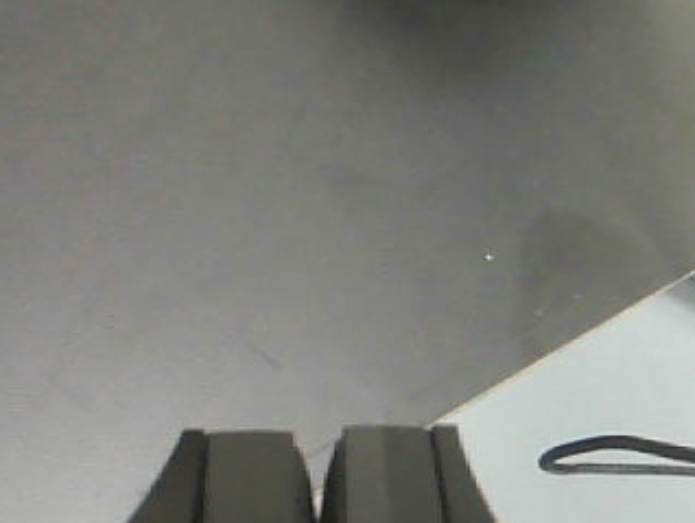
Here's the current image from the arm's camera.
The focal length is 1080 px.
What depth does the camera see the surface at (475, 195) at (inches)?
15.3 inches.
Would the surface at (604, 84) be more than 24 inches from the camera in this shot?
No.
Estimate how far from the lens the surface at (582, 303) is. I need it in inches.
15.7 inches.
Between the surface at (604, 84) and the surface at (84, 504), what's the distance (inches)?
11.4 inches.
